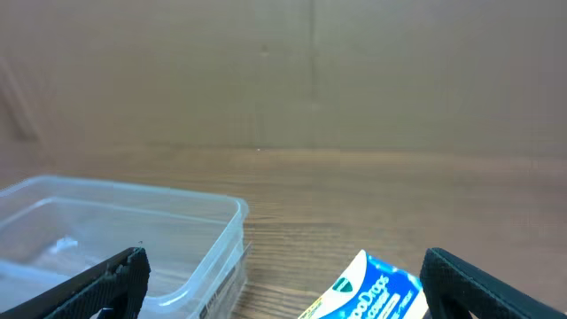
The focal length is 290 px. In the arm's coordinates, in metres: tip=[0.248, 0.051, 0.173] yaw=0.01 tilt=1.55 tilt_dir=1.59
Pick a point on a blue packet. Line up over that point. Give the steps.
Blue packet: pixel (375, 291)
Where the gripper would land: below the picture
Gap right in the picture ≈ 0.071 m
Gap up in the picture ≈ 0.113 m
Picture right, in the arm's axes = (cos(yaw), sin(yaw)) = (cos(0.01), sin(0.01)) = (1.000, 0.010)
Picture up, in the arm's axes = (-sin(yaw), cos(yaw)) = (-0.010, 1.000)
Move = gap right * picture right + gap up * picture up = 0.071 * (1.000, 0.010) + 0.113 * (-0.010, 1.000) = (0.070, 0.114) m
New position = tip + move = (0.248, 0.051) + (0.070, 0.114) = (0.318, 0.165) m
Length of the move = sqrt(0.070^2 + 0.114^2) = 0.134 m
Lined up before moving (within 0.02 m)? 0.134 >= 0.02, so no
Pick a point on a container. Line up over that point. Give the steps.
Container: pixel (73, 220)
Where the gripper would land: below the picture
Gap right in the picture ≈ -0.305 m
Gap up in the picture ≈ 0.244 m
Picture right, in the arm's axes = (cos(yaw), sin(yaw)) = (cos(0.01), sin(0.01)) = (1.000, 0.010)
Picture up, in the arm's axes = (-sin(yaw), cos(yaw)) = (-0.010, 1.000)
Move = gap right * picture right + gap up * picture up = -0.305 * (1.000, 0.010) + 0.244 * (-0.010, 1.000) = (-0.307, 0.241) m
New position = tip + move = (0.248, 0.051) + (-0.307, 0.241) = (-0.059, 0.292) m
Length of the move = sqrt((-0.307)^2 + 0.241^2) = 0.390 m
Lined up before moving (within 0.02 m)? 0.390 >= 0.02, so no
